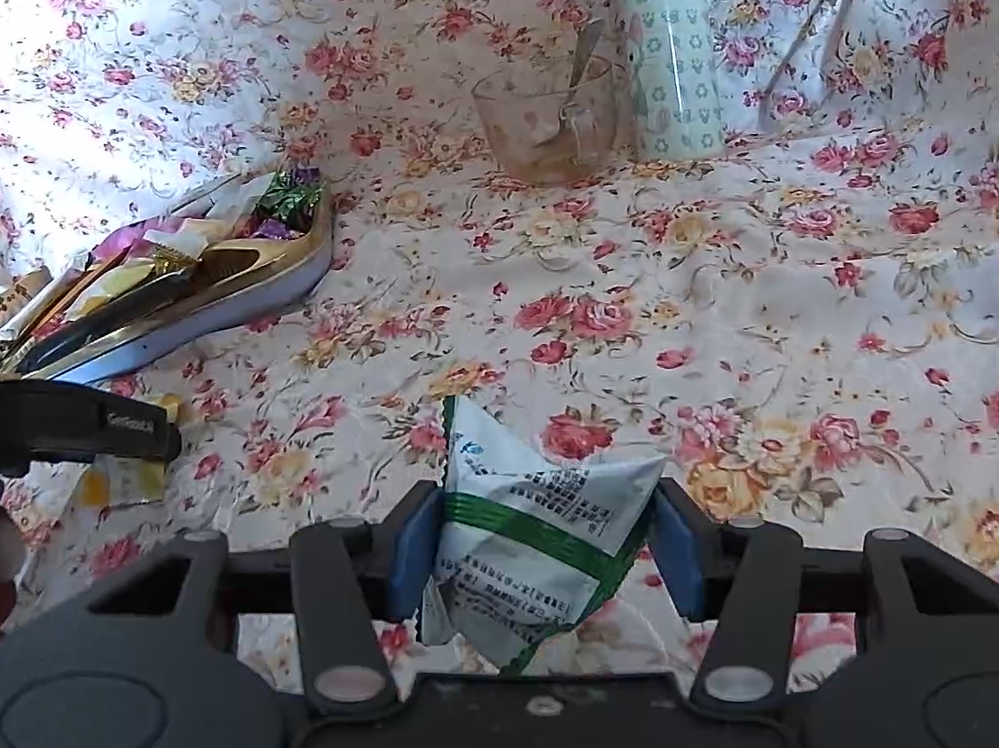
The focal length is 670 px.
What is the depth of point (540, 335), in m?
0.31
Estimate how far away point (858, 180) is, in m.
0.37
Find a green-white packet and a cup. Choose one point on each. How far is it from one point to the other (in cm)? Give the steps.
Green-white packet: pixel (538, 541), depth ≈ 12.0 cm
Cup: pixel (548, 133), depth ≈ 44.4 cm
Gap across the image ≈ 17.6 cm
Depth gap = 44.4 - 12.0 = 32.4 cm
Straight-line distance = sqrt(gap across the image^2 + depth gap^2) = sqrt(17.6^2 + 32.4^2) = 36.9 cm
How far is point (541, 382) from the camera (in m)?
0.28
